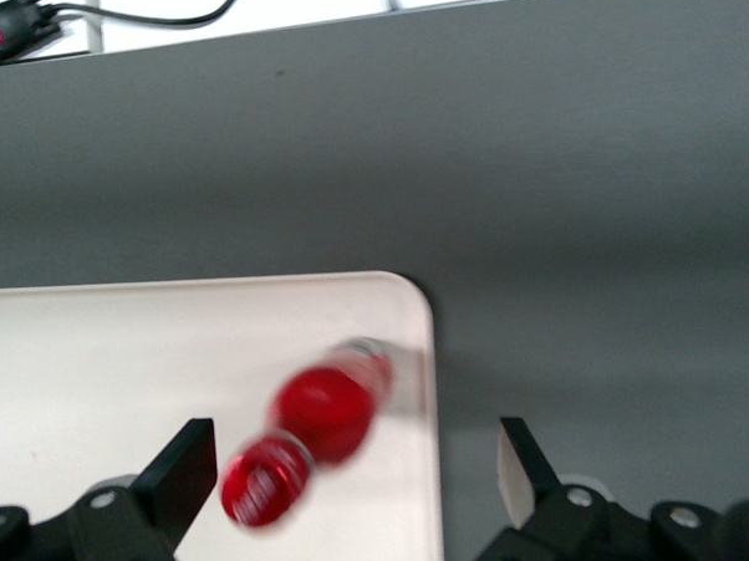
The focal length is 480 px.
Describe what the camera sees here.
A small red object shaped like a bottle, with a shiny red cap-like end, lies on a pale tray with rounded corners. The tray sits on a plain grey surface, and two black gripper fingers reach in from the bottom of the view. A black cable shows against a bright area at the top left.
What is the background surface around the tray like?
A plain, smooth grey surface
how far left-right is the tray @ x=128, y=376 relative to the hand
left 17.9 centimeters
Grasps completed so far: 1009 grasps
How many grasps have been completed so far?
1009 grasps
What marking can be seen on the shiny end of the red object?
Blurry pale lettering
